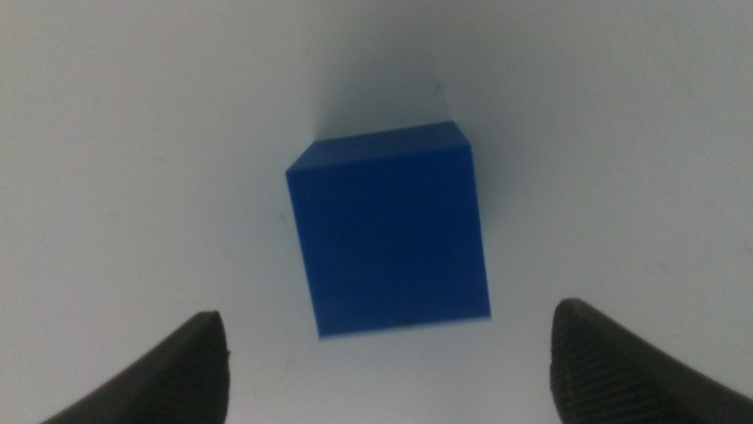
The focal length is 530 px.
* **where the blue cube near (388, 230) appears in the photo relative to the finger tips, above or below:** above
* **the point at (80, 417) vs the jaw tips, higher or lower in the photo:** lower
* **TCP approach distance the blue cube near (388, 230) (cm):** 3.3
